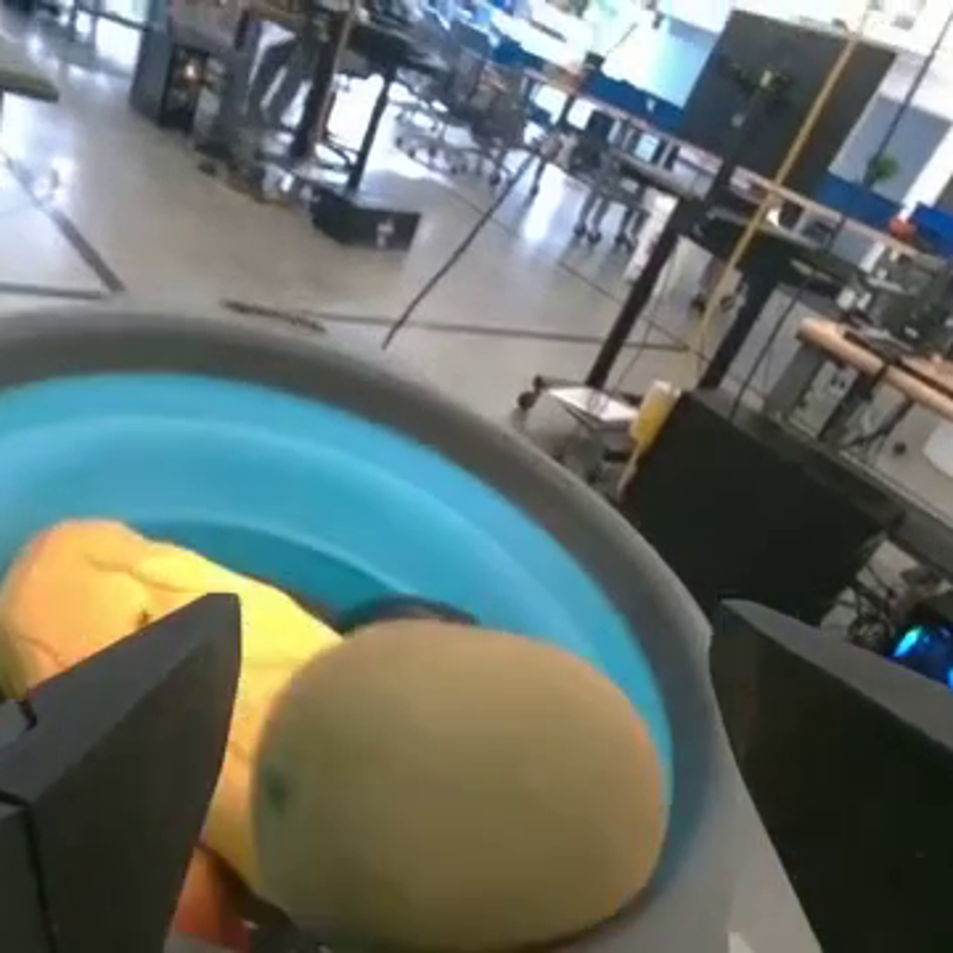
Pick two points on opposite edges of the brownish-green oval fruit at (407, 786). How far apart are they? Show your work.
True size ≈ 6.4 cm
Edges: (255, 786), (660, 786)
Apparent size = 660 − 255 = 405 px
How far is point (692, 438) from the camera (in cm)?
225.8
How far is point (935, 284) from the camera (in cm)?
253.9
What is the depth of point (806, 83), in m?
2.299
